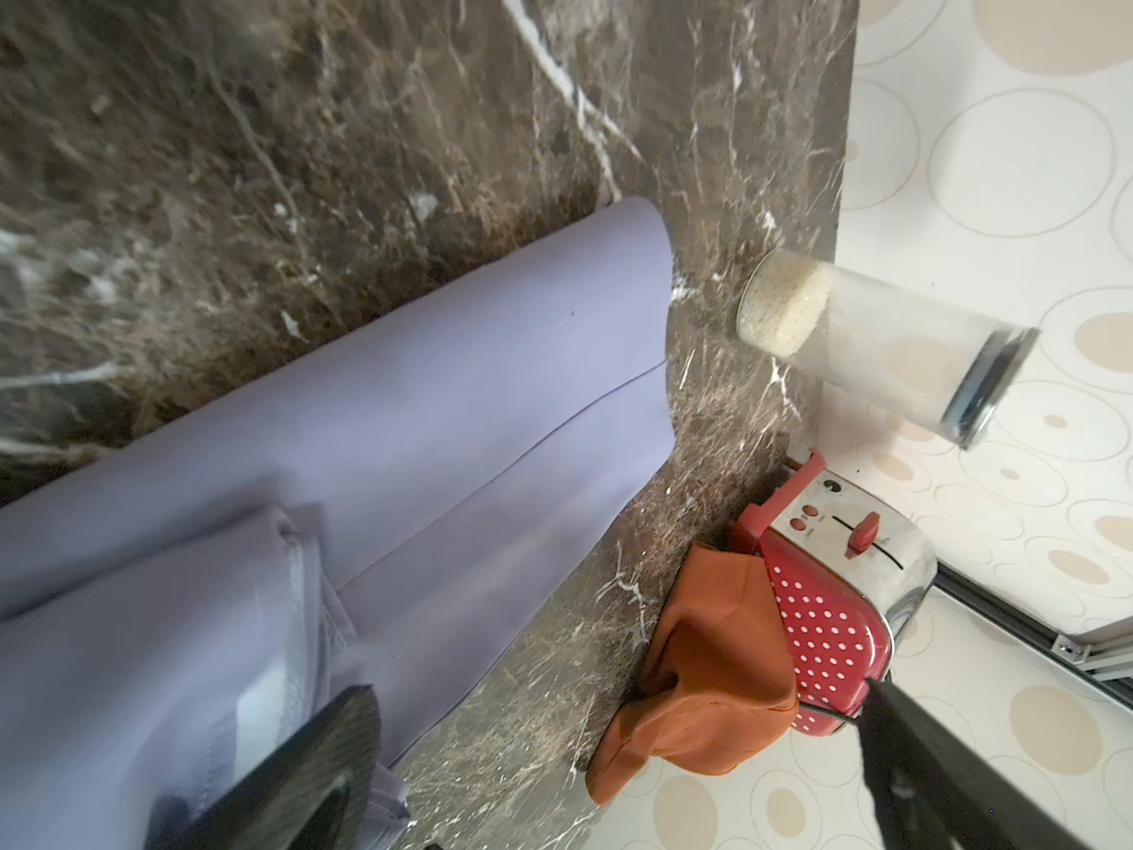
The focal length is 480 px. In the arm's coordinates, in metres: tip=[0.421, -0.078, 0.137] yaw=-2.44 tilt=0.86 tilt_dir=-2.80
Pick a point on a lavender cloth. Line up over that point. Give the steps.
Lavender cloth: at (456, 443)
Where the gripper would land: (368, 446)
Offset right in the picture ≈ 0.026 m
Offset up in the picture ≈ -0.017 m
Picture right, in the arm's axes = (cos(yaw), sin(yaw)) = (cos(-2.44), sin(-2.44)) = (-0.764, -0.645)
Picture up, in the arm's axes = (-sin(yaw), cos(yaw)) = (0.645, -0.764)
Move = offset right × picture right + offset up × picture up = 0.026 × (-0.764, -0.645) + (-0.017) × (0.645, -0.764) = (-0.031, -0.004) m
Goal = tip + move = (0.421, -0.078) + (-0.031, -0.004) = (0.390, -0.082) m
Length of the move = √((-0.031)² + (-0.004)²) = 0.031 m
Lined up before moving (within 0.02 m)? 0.031 ≥ 0.02, so no
